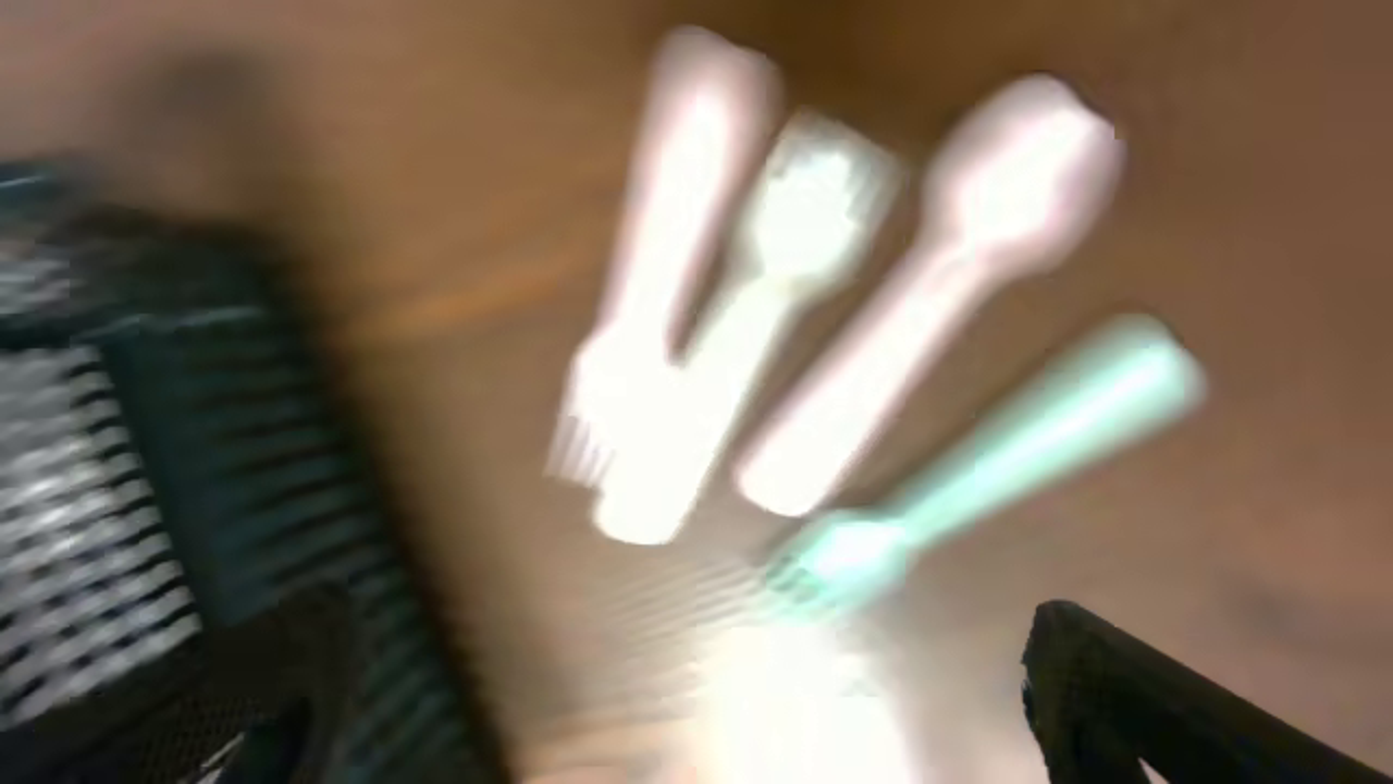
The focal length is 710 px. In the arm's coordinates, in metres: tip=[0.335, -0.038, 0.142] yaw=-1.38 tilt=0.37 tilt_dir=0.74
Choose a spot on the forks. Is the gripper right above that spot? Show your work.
Forks: at (843, 560)
Spot straight below the gripper: (780, 441)
Error right in the picture ≈ 0.024 m
Error up in the picture ≈ -0.041 m
Picture right, in the arm's axes = (cos(yaw), sin(yaw)) = (cos(-1.38), sin(-1.38)) = (0.190, -0.982)
Picture up, in the arm's axes = (-sin(yaw), cos(yaw)) = (0.982, 0.190)
Move = error right · picture right + error up · picture up = 0.024 · (0.190, -0.982) + (-0.041) · (0.982, 0.190) = (-0.036, -0.031) m
Goal = tip + move = (0.335, -0.038) + (-0.036, -0.031) = (0.299, -0.069) m
Distance to move = √((-0.036)² + (-0.031)²) = 0.048 m
Lined up (within 0.02 m)? 0.048 ≥ 0.02, so no
